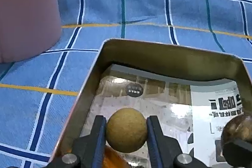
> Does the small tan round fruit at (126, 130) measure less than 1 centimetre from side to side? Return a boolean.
false
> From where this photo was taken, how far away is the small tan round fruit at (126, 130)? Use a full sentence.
Seen from the camera, the small tan round fruit at (126, 130) lies at a depth of 10.5 centimetres.
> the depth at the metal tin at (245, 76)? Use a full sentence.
In this image, the depth of the metal tin at (245, 76) is roughly 16.5 centimetres.
